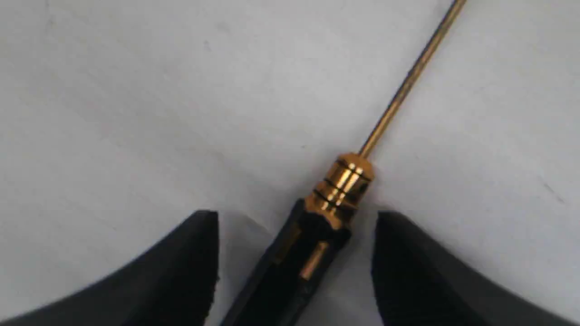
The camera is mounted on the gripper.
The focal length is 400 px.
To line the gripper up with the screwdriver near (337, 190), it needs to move 1.1 centimeters right.
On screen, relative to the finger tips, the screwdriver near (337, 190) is higher.
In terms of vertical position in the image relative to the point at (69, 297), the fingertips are further up.
